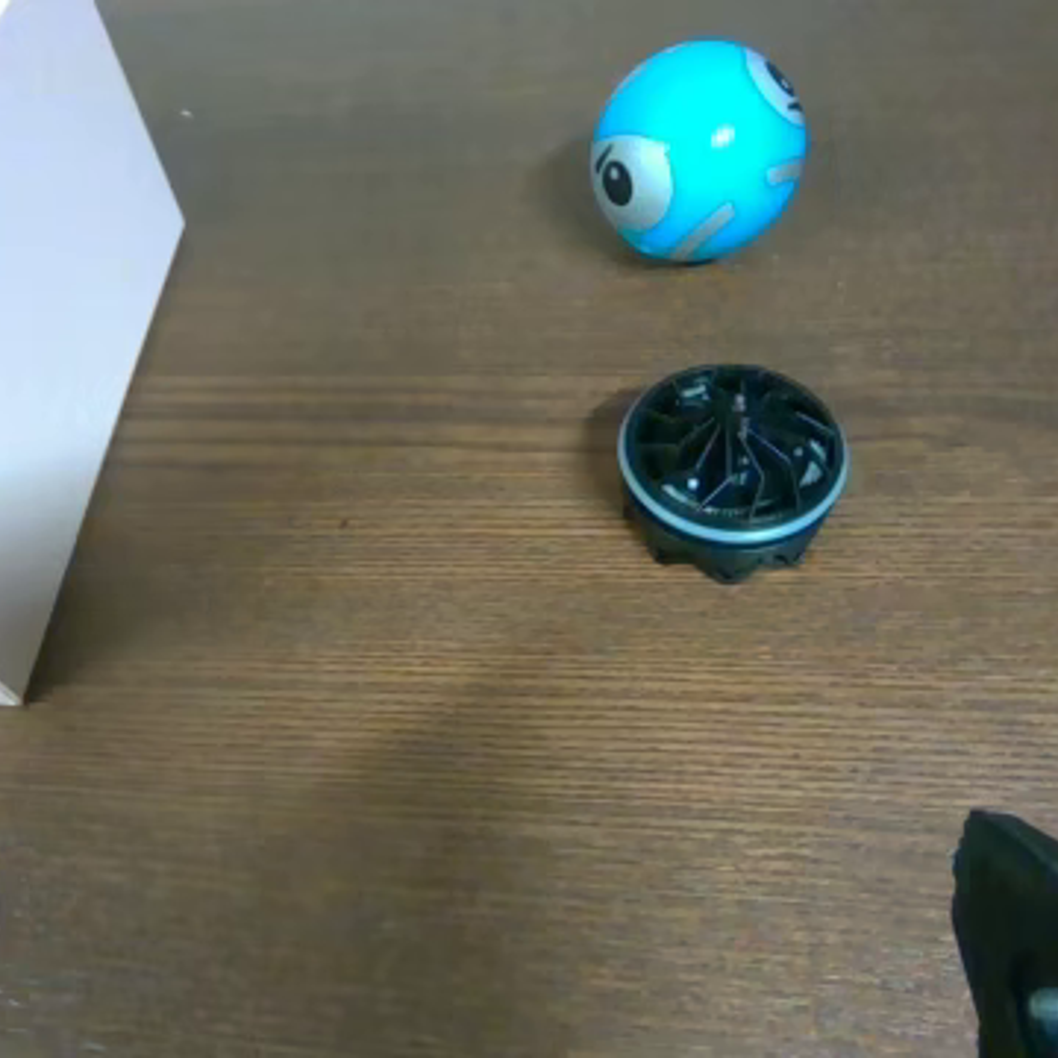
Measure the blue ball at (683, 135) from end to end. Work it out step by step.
Real span ≈ 5.7 cm
Edges: (626, 78), (770, 222)
Apparent span = √((770 - 626)² + (222 - 78)²) = 204 px
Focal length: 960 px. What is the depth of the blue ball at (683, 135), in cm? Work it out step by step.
Distance from the camera = focal length × real span / apparent span = 960 × 5.7 / 204 = 26.8 cm
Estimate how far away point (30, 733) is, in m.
0.232
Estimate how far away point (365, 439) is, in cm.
27.3
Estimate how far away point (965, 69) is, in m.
0.339
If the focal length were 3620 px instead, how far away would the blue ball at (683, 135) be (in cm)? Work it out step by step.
Distance from the camera = focal length × real span / apparent span = 3620 × 5.7 / 204 = 101.1 cm
